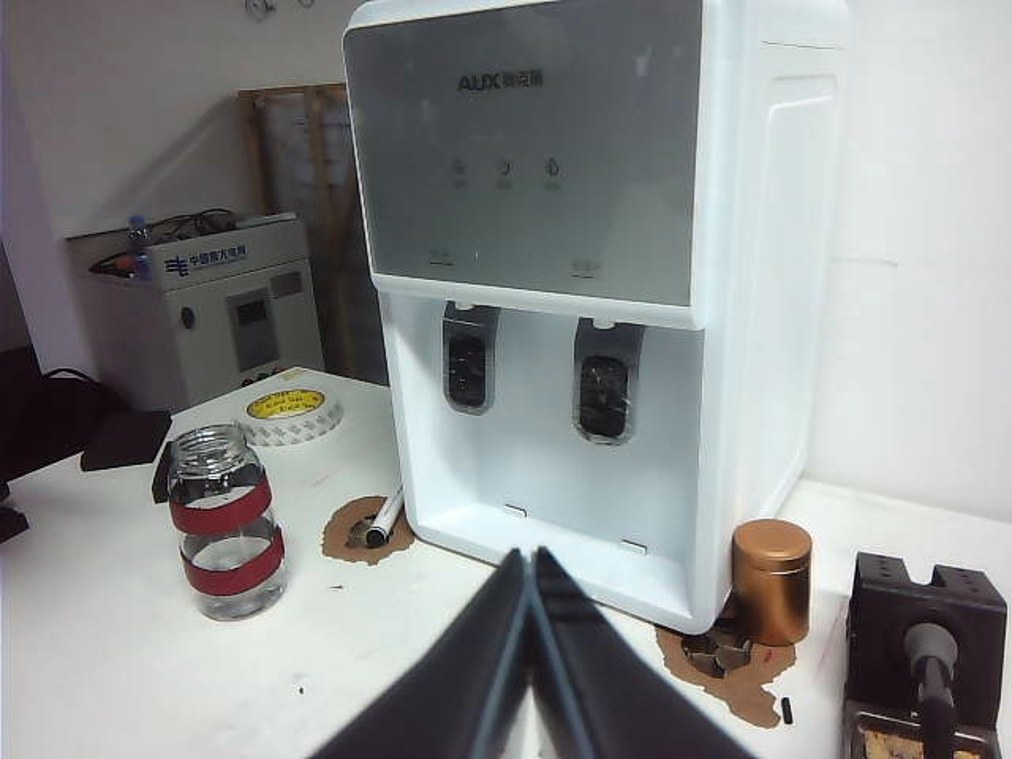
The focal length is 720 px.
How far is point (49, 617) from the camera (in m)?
0.514
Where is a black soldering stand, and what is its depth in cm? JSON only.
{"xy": [925, 649], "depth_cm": 34.4}
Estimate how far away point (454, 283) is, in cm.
44.7
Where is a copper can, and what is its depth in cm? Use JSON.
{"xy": [770, 582], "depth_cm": 44.1}
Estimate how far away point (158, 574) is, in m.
0.556
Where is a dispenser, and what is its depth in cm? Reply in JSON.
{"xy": [585, 283], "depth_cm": 39.6}
